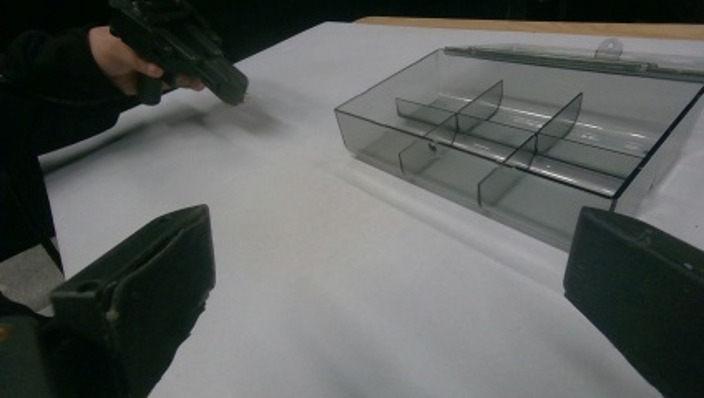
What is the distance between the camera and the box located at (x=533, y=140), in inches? 8.9 in
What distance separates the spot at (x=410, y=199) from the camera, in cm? 23.8 cm
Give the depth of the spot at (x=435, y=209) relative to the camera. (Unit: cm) 22.5 cm
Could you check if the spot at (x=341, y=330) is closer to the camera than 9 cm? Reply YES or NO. NO
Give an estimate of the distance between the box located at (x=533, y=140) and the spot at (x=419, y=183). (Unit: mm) 76 mm
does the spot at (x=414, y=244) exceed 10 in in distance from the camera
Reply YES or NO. NO
